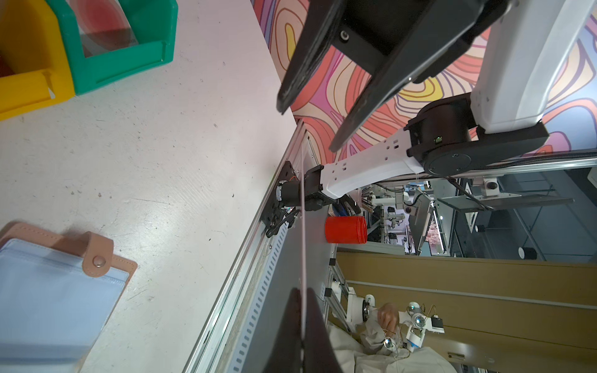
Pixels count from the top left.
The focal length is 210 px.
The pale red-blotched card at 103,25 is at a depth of 22 centimeters.
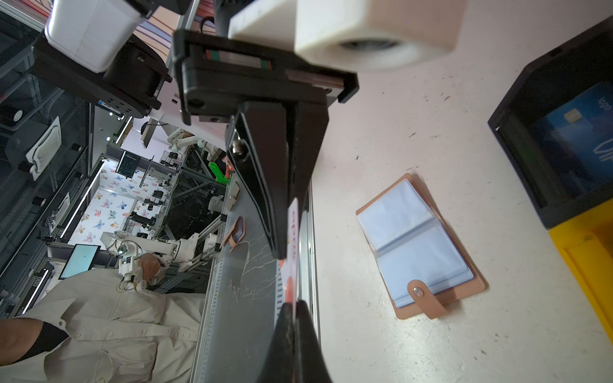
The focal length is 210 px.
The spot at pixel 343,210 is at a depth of 41 centimeters.
